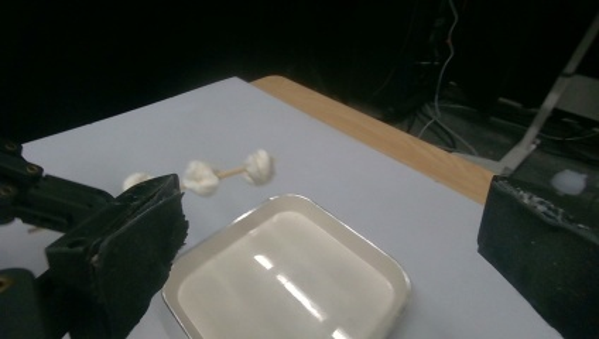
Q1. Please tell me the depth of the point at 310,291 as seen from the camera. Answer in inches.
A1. 9.6 inches

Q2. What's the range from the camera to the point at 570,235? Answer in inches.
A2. 2.5 inches

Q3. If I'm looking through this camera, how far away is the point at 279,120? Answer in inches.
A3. 17.7 inches

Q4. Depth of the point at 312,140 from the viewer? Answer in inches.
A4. 16.3 inches

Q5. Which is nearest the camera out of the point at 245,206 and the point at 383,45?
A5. the point at 245,206

